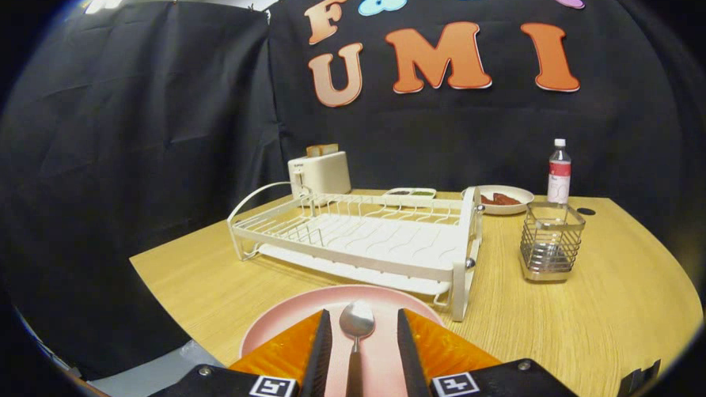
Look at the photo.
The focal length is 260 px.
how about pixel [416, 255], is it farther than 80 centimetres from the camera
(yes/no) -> No.
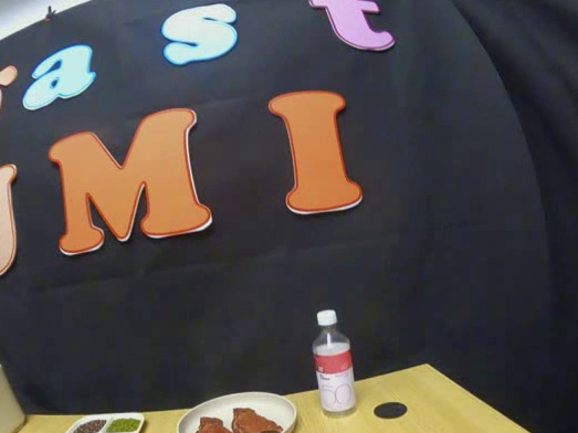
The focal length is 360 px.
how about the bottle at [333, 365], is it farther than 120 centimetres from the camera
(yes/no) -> No.
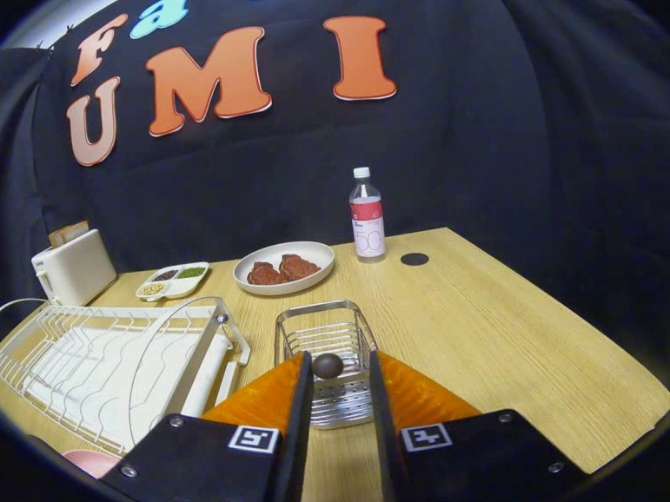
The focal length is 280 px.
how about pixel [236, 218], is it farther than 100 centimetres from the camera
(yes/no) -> No.
